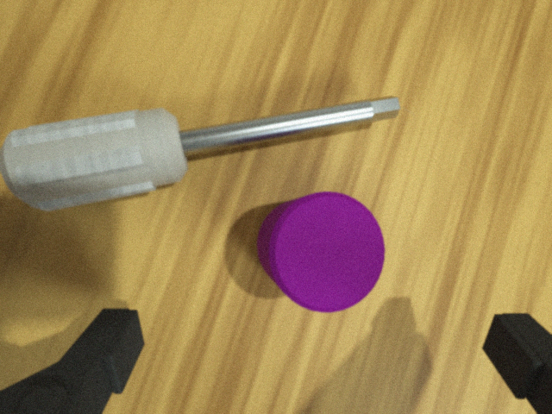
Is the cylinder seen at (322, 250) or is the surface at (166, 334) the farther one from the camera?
The surface at (166, 334) is further away.
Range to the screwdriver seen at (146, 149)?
It's roughly 0.087 m from the lens.
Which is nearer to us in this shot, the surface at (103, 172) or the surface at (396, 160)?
Going with the surface at (103, 172).
